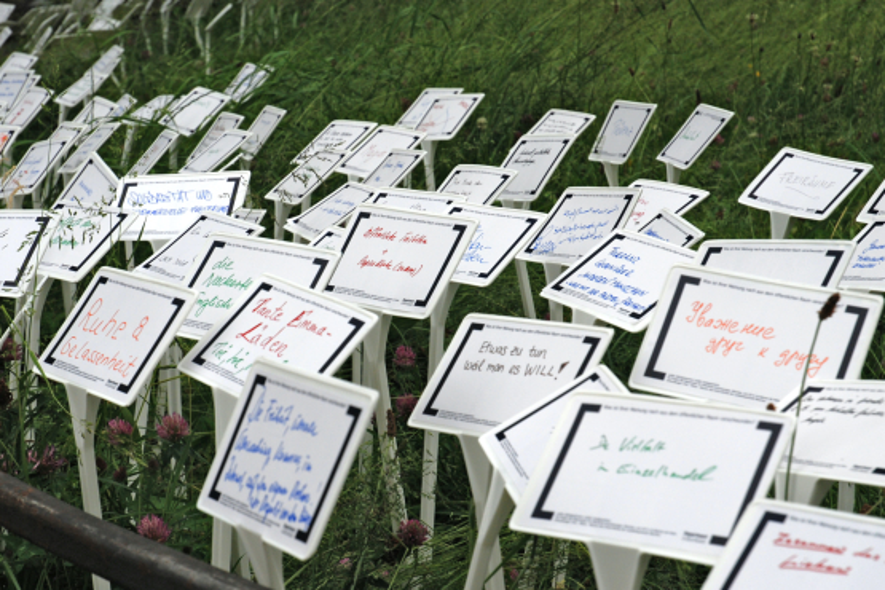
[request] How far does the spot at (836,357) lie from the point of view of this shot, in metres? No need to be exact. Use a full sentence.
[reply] The depth of the spot at (836,357) is 1.30 metres.
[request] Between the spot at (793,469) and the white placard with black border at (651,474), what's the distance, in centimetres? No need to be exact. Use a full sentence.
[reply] The distance of the spot at (793,469) from the white placard with black border at (651,474) is about 13 centimetres.
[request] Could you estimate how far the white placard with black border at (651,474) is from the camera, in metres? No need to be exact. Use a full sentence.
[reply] The white placard with black border at (651,474) has a depth from the camera of 1.10 metres.
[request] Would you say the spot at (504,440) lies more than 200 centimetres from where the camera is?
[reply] No
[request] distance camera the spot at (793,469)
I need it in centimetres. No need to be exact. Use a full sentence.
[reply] The depth of the spot at (793,469) is 116 centimetres.
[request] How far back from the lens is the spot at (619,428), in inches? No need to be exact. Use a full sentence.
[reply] The camera is separated from the spot at (619,428) by 44 inches.
